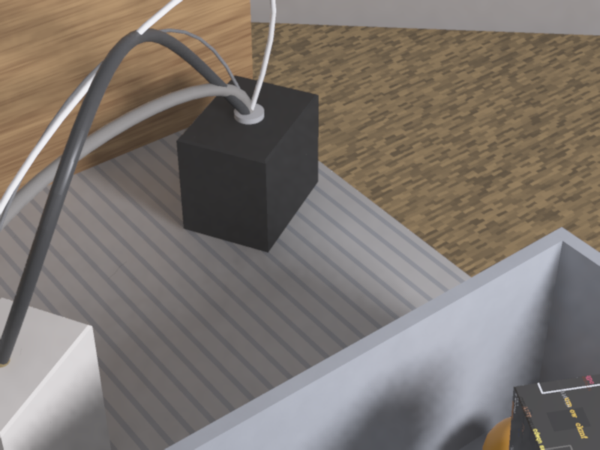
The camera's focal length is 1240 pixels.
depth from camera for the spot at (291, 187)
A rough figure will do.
roughly 115 cm

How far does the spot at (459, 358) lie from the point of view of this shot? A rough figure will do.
roughly 88 cm

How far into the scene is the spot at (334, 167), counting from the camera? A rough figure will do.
roughly 280 cm

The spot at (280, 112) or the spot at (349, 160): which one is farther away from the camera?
the spot at (349, 160)

